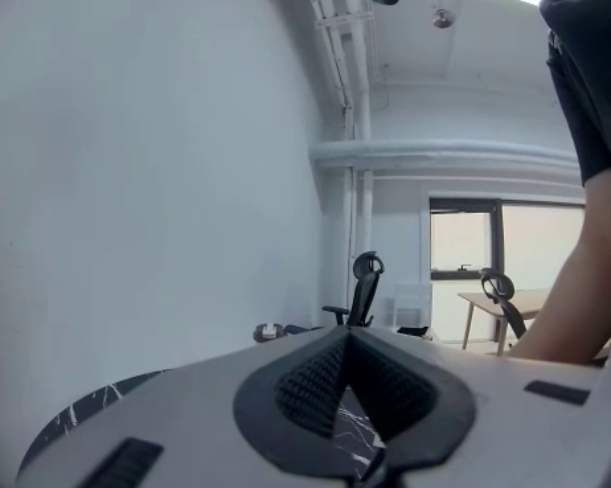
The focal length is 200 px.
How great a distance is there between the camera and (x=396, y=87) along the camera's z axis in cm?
181.8

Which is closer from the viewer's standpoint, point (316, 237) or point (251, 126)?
point (251, 126)

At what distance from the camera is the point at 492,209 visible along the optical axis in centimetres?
178.9

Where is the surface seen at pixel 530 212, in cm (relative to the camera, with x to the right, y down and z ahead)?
(289.6, -37.6, 158.1)

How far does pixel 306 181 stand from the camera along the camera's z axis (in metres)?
1.763

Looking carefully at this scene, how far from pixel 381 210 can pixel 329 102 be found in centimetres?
148.9

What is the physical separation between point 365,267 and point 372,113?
5.885ft

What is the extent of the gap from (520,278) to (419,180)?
6.142 feet

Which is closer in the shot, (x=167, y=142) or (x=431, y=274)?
(x=167, y=142)

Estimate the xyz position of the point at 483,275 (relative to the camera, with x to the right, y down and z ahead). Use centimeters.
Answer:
(98.6, 20.0, 85.1)

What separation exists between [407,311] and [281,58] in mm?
2483

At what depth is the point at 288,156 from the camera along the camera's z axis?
1430mm

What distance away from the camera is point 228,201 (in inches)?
36.35

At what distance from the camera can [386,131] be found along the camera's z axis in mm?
1831

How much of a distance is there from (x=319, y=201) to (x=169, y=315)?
1724mm

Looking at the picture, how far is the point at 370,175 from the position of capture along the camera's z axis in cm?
191.1

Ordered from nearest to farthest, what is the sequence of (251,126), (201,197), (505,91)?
(201,197) < (251,126) < (505,91)

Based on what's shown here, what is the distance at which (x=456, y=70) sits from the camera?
148.0 cm

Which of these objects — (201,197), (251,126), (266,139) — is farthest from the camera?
(266,139)

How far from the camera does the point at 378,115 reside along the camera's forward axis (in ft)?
6.138

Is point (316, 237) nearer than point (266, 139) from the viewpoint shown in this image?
No

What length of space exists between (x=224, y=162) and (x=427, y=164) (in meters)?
1.737

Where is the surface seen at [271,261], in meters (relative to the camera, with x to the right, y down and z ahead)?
(-0.217, 0.111, 1.304)
